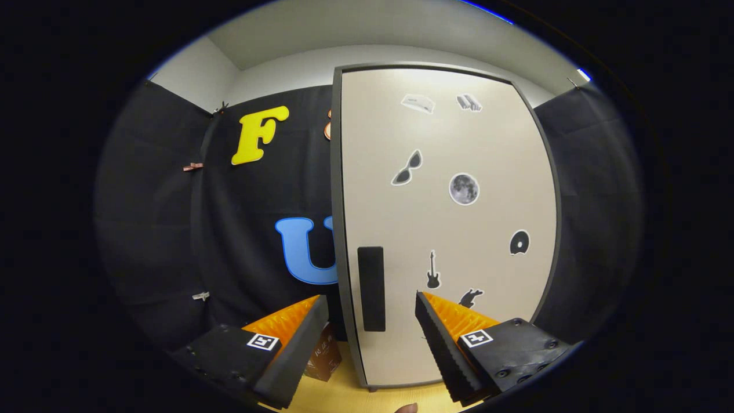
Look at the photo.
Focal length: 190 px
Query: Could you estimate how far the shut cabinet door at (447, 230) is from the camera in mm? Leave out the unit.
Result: 243
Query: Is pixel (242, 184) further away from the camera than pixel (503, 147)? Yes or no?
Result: yes
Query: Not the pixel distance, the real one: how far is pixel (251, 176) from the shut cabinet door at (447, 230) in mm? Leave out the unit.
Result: 845
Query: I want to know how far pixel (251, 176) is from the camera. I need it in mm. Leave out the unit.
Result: 753
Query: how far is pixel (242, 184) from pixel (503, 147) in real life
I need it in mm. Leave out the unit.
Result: 956
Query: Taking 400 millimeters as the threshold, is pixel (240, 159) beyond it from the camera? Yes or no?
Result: yes
